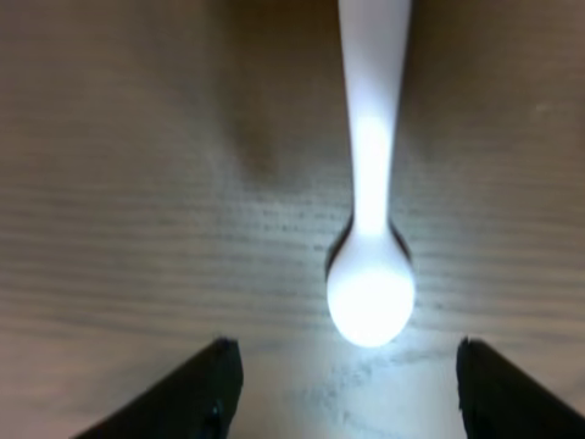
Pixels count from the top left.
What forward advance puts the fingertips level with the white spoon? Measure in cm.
5.0

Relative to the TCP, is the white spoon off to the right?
yes

